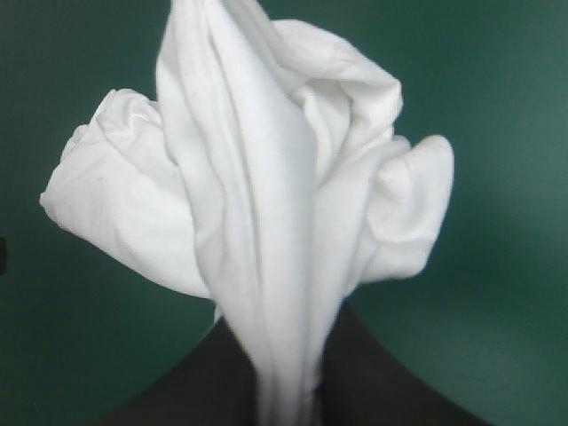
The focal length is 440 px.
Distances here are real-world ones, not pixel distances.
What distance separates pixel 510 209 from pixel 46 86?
18.58 inches

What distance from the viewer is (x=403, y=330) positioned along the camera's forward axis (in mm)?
266

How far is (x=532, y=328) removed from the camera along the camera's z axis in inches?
9.19

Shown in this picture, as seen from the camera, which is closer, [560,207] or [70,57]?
[560,207]

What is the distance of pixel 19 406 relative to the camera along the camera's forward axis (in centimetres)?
44.4

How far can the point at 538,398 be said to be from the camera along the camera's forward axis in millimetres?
229

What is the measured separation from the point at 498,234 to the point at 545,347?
0.061 metres

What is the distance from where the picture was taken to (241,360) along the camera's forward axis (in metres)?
0.078

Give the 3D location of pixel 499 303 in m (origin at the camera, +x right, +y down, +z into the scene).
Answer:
(0.119, 0.061, 0.242)

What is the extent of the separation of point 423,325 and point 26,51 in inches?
20.49

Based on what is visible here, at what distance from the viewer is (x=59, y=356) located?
420 mm

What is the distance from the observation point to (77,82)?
1.497 feet

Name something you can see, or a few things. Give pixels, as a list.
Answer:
- T-shirt [267, 204]

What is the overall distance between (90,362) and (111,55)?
28.9 cm

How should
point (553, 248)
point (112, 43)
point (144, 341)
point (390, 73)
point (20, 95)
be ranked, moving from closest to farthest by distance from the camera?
point (553, 248), point (390, 73), point (144, 341), point (112, 43), point (20, 95)

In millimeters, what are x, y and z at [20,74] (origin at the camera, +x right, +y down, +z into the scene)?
(-305, -137, 516)

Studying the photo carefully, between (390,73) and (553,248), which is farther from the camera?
(390,73)

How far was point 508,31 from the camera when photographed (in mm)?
253
